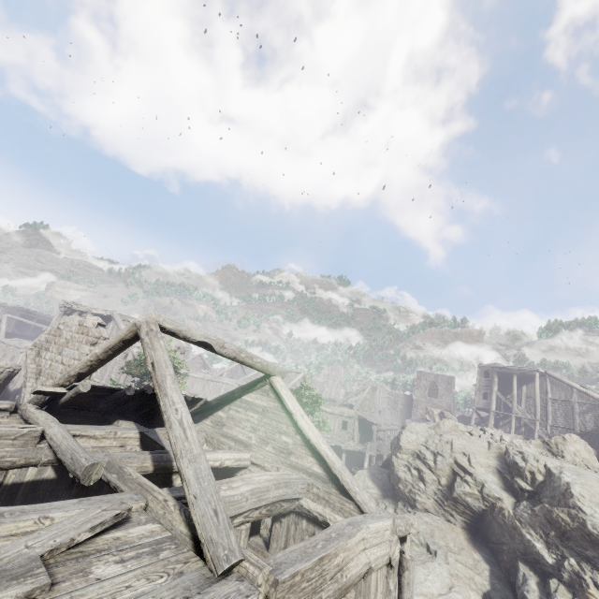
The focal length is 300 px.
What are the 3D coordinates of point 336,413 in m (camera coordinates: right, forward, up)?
(4.01, 32.47, -12.33)

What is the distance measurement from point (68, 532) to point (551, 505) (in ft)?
49.2

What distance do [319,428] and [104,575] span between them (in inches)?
869

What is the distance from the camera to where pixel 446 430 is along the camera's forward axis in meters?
17.1

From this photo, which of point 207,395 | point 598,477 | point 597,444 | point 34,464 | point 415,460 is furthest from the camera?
point 207,395

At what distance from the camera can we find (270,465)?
28.9 ft

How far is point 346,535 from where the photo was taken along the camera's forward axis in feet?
17.2

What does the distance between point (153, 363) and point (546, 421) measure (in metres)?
43.2

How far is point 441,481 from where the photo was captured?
47.6ft

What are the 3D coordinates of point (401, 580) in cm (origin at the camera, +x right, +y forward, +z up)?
(277, 810, -761)

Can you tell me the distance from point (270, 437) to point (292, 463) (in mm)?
1097

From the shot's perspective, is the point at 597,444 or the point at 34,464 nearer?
the point at 34,464

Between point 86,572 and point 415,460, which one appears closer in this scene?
point 86,572

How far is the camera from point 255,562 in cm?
386

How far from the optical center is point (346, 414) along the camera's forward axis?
31.9 meters

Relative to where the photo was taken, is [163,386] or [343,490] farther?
[343,490]

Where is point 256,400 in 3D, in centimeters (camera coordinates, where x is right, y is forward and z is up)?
(-147, 1032, -347)

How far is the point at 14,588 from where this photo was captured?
2.70 m

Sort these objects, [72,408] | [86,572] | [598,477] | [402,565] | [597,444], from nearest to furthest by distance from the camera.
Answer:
[86,572]
[402,565]
[72,408]
[598,477]
[597,444]

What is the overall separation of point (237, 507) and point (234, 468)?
3.04 meters

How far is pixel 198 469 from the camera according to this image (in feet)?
14.8

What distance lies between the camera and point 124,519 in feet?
14.4

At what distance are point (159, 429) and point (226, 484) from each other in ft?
13.7
